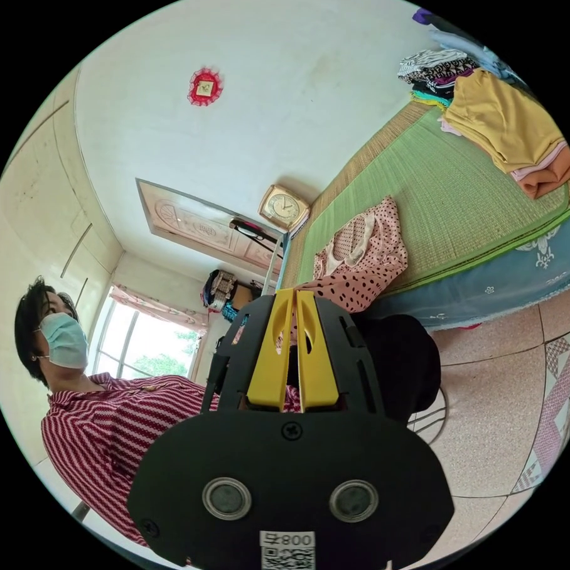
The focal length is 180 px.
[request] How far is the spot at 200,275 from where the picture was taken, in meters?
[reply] ~3.226 m
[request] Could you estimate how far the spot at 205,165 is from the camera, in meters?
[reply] ~1.213 m
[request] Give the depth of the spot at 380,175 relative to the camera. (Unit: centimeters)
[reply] ~63.9 cm
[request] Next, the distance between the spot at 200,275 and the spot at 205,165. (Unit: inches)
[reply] ~93.2 in
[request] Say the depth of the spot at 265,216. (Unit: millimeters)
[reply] ~1547 mm
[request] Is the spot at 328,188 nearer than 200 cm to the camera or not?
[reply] yes
